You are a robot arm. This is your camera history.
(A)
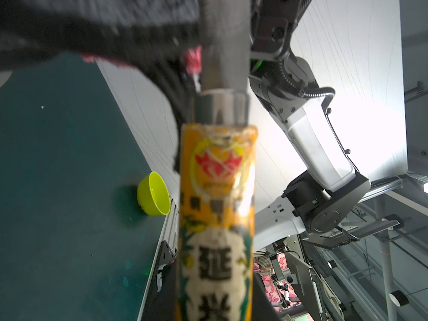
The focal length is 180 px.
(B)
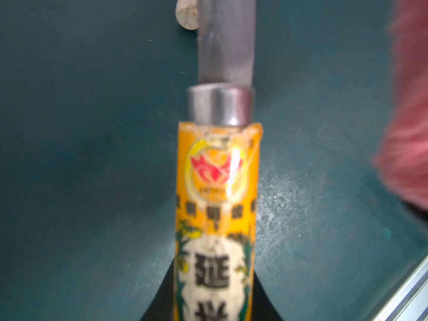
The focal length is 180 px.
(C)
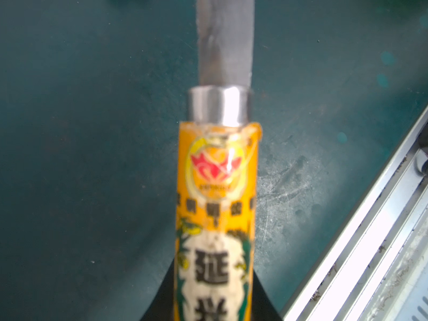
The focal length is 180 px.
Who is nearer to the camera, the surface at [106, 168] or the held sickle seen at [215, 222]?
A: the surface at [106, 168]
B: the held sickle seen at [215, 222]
B

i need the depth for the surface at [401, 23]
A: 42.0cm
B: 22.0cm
B

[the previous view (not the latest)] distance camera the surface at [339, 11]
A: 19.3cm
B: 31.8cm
A

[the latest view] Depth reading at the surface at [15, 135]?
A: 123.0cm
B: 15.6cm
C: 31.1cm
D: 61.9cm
B

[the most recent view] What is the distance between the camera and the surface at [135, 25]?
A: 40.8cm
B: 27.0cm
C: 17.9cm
C

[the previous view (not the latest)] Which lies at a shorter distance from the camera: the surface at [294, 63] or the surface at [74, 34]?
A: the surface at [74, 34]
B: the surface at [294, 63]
A

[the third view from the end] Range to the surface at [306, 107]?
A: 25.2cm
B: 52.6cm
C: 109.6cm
A

